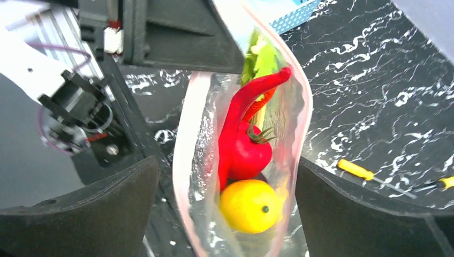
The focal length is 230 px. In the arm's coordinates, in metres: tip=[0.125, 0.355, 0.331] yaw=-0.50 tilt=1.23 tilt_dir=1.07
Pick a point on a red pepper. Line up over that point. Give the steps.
Red pepper: at (265, 83)
Where the gripper would land: (224, 197)
Error right in the picture ~ 0.029 m
Error up in the picture ~ 0.053 m
Picture right, in the arm's axes = (cos(yaw), sin(yaw)) = (cos(-0.50), sin(-0.50)) = (0.878, -0.479)
Picture up, in the arm's axes = (-sin(yaw), cos(yaw)) = (0.479, 0.878)
Move = error right * picture right + error up * picture up = 0.029 * (0.878, -0.479) + 0.053 * (0.479, 0.878) = (0.051, 0.033) m
New position = tip + move = (0.125, 0.355) + (0.051, 0.033) = (0.176, 0.388) m
Distance to move = sqrt(0.051**2 + 0.033**2) = 0.061 m
Lined up before moving (within 0.02 m)? 0.061 >= 0.02, so no
